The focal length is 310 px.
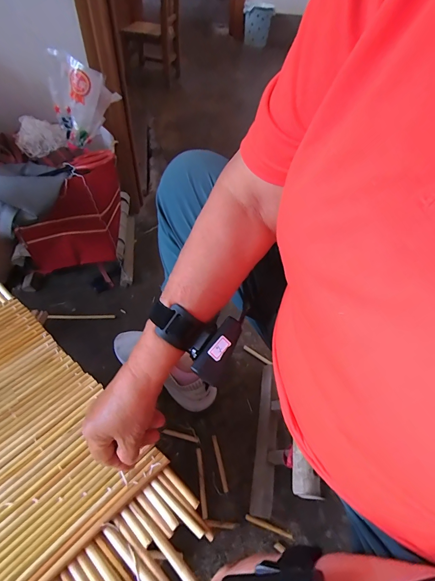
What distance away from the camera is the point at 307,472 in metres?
0.345

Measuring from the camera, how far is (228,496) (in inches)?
22.53

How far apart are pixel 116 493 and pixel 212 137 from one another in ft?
5.988

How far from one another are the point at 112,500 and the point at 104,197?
0.528 meters

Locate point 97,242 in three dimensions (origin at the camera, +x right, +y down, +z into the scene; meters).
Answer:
(-0.271, -0.109, 0.708)

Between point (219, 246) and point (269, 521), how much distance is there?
1.725ft

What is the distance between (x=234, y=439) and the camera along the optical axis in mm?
644

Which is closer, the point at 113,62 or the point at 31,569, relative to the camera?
the point at 31,569

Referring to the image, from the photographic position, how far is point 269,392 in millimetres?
666

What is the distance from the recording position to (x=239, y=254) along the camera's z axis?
1.052ft

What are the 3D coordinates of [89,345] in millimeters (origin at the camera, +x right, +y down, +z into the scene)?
(-292, 125, 722)

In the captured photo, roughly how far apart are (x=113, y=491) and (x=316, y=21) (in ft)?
1.552

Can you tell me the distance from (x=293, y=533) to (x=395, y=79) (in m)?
0.659

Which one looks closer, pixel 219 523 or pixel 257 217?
pixel 257 217

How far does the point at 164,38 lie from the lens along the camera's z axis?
1.987m

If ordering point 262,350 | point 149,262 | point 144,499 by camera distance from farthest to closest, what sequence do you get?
point 149,262, point 262,350, point 144,499

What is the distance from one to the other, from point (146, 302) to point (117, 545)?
53.3 centimetres

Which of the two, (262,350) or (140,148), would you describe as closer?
(262,350)

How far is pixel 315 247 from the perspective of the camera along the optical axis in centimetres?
20.8

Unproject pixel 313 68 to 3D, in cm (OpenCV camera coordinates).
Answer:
(6.7, -15.4, 20.8)

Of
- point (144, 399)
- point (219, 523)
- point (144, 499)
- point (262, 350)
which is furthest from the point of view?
point (262, 350)

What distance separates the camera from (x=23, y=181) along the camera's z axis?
0.547 metres

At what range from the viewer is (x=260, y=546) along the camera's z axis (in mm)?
520
